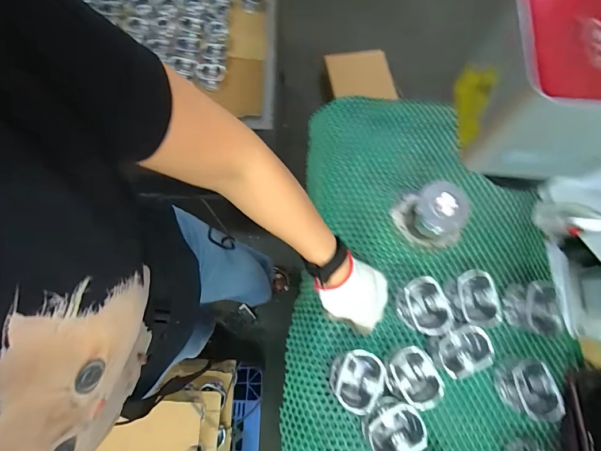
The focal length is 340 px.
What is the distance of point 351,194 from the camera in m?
0.570

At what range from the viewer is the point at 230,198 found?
0.336m

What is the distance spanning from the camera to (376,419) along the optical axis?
44.6 centimetres

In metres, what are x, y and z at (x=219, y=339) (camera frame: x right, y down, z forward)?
(-0.286, 0.403, 1.205)

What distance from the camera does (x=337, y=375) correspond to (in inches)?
18.83

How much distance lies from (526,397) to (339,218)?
1.225 feet

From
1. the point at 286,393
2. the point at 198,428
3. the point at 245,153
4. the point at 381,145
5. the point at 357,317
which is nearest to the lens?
the point at 245,153

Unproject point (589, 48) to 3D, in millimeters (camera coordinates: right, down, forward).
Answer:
(183, -113, 215)

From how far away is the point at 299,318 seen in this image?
55.1 centimetres

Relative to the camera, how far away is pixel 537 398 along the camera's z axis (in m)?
0.484

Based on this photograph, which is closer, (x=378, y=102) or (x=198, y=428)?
(x=378, y=102)

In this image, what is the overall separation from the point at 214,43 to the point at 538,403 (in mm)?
1147

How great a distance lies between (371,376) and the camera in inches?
18.86

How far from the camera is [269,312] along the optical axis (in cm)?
124.3

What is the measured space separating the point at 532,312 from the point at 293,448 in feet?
1.320

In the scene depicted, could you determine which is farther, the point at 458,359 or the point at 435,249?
the point at 435,249

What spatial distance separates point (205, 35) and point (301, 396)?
104.6 centimetres

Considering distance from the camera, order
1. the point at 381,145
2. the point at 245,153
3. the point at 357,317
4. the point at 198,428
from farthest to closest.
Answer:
the point at 198,428
the point at 381,145
the point at 357,317
the point at 245,153

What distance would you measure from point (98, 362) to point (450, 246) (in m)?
0.511

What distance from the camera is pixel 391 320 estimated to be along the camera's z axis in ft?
1.695

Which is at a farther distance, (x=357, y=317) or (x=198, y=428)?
(x=198, y=428)

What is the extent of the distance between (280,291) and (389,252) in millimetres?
711

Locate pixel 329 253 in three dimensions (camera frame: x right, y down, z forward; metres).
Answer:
(0.034, 0.033, 0.399)
